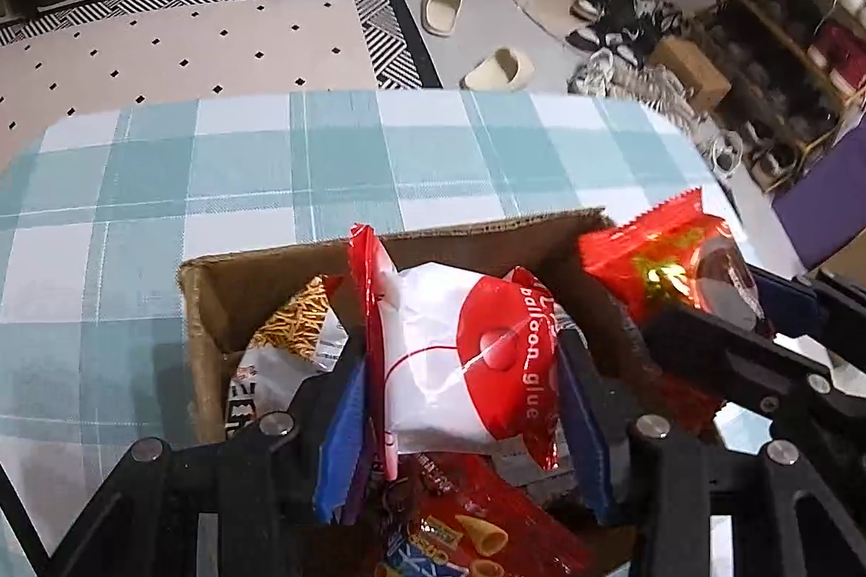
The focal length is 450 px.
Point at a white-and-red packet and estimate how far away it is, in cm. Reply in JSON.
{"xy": [460, 346], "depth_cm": 11.0}
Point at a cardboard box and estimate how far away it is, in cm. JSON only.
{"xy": [705, 84], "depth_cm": 154.5}
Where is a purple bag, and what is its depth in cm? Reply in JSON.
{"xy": [828, 217], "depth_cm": 132.0}
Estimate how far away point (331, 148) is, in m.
0.408
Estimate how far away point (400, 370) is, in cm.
10.5
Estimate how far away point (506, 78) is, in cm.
129.5
